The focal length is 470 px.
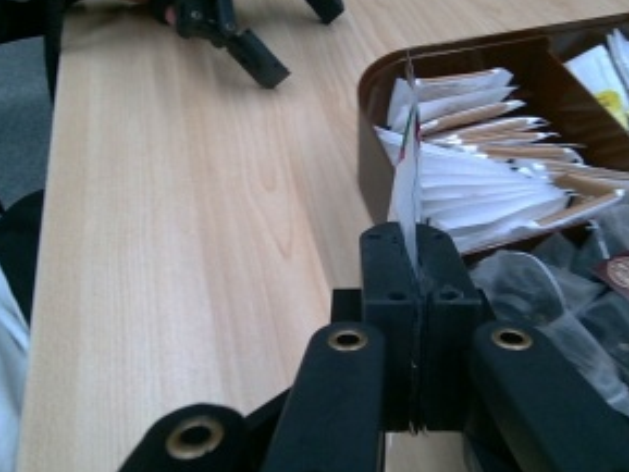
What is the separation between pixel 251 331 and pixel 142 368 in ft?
0.164

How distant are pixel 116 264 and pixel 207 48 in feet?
0.646

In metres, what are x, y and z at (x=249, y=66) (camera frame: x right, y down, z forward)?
(-0.043, -0.114, 0.321)

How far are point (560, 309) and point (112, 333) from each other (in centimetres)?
19.7

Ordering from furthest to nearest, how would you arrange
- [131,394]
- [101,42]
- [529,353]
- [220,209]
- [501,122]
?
[101,42]
[220,209]
[501,122]
[131,394]
[529,353]

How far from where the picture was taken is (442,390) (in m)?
0.080

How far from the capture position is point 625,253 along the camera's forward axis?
17.3 cm

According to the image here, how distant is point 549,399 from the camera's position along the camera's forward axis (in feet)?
0.183

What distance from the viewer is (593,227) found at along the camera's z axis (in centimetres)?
18.6

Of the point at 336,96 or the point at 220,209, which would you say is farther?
the point at 336,96

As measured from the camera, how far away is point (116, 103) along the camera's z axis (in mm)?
337

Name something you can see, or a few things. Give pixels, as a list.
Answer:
- sachet (408, 175)

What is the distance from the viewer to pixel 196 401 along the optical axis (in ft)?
0.692

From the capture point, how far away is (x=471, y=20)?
380mm

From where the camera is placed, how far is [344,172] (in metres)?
0.285

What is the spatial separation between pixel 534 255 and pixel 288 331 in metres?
0.116

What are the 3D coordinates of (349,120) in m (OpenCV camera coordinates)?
(0.024, -0.077, 0.313)

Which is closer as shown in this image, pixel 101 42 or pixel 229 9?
pixel 229 9
